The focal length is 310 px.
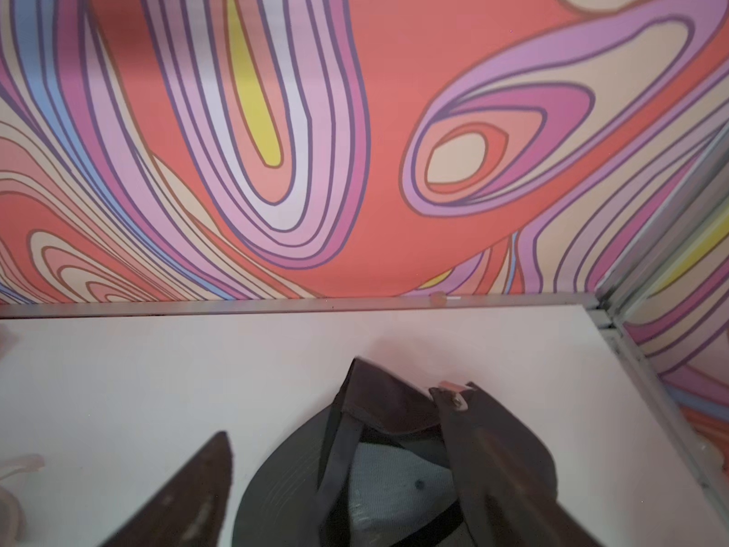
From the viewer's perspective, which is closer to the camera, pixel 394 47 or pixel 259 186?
pixel 394 47

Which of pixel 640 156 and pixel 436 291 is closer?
pixel 640 156

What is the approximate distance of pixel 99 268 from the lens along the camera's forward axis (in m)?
0.410

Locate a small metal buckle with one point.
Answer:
(455, 395)

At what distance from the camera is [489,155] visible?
1.067 ft

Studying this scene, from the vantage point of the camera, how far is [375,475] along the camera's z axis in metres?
0.292

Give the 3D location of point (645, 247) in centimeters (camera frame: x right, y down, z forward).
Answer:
(35.0, -3.0, 39.4)

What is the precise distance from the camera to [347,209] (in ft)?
1.193

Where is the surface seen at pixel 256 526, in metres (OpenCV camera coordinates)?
(-0.094, 0.205, 0.262)

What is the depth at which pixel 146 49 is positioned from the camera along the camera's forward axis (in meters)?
0.255

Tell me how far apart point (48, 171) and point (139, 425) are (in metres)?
0.275

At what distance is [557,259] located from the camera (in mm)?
423

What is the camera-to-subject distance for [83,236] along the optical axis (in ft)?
1.230

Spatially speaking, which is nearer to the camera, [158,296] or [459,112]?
[459,112]

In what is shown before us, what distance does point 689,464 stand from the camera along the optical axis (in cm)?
32.6

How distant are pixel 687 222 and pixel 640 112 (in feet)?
0.473

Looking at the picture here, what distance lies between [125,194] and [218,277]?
142 mm

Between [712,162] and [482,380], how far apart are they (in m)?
0.315
